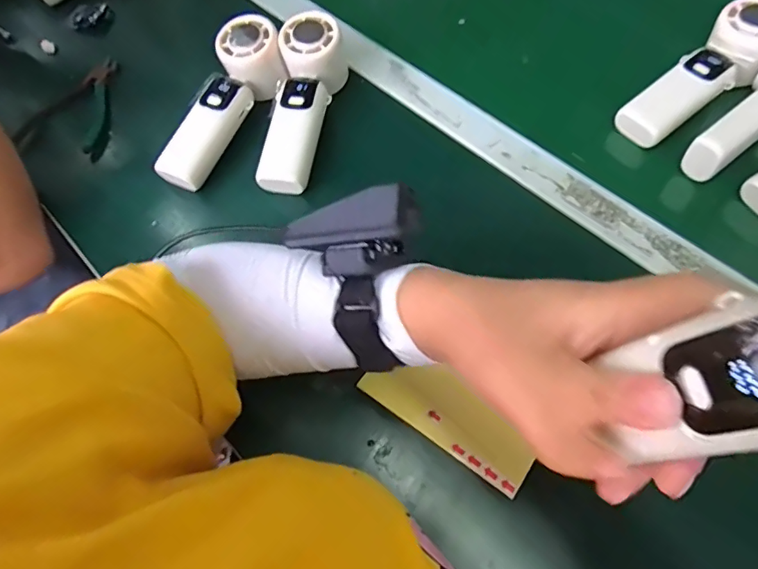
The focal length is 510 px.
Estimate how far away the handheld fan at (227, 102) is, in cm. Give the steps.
Edge pixels: (267, 17), (183, 189)
True span ~ 17.3 cm
Span in the image = sqrt((267 - 183)**2 + (189 - 17)**2) = 191 px
Depth = focal length * true span / span in the image = 510 * 17.3 / 191 = 46.2 cm
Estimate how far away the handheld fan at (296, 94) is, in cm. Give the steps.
Edge pixels: (321, 10), (291, 194)
True span ~ 17.0 cm
Span in the image = sqrt((321 - 291)**2 + (194 - 10)**2) = 186 px
Depth = focal length * true span / span in the image = 510 * 17.0 / 186 = 46.6 cm
